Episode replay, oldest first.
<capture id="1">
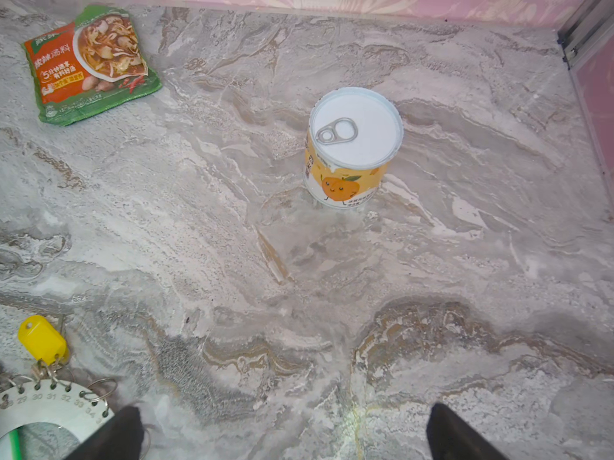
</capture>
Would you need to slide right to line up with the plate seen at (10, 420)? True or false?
False.
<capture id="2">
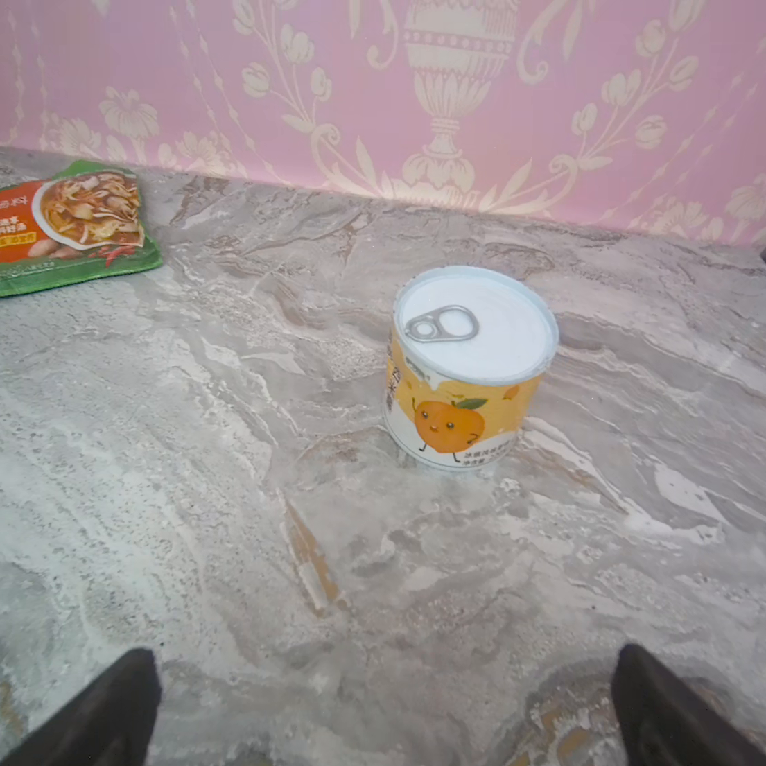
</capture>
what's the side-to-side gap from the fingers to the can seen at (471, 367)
Right: 4.0 cm.
